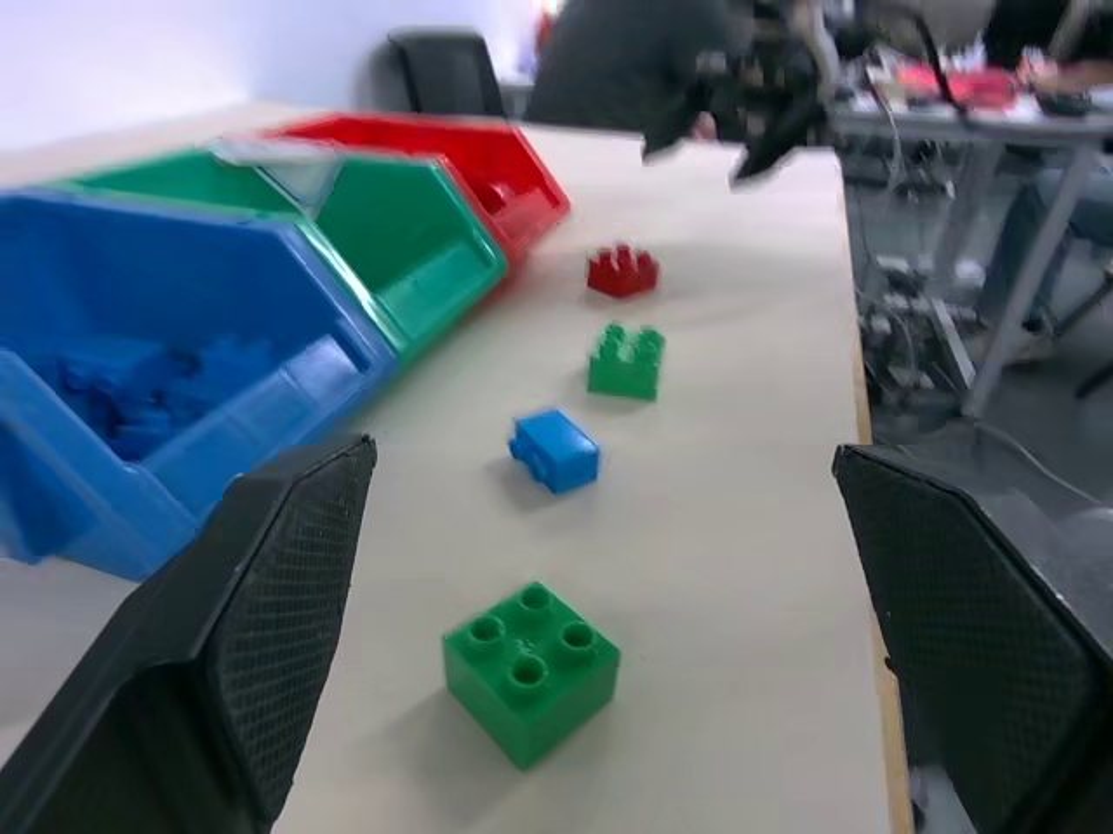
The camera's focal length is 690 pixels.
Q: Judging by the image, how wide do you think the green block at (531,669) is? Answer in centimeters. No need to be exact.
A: 4 centimeters.
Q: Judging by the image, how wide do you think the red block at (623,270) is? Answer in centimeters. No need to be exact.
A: 3 centimeters.
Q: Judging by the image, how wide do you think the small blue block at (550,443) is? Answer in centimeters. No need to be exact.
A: 3 centimeters.
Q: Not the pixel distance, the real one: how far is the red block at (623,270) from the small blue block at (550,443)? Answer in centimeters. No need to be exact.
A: 18 centimeters.
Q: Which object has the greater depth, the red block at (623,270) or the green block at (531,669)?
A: The red block.
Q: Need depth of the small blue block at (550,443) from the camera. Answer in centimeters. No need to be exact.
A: 25 centimeters.
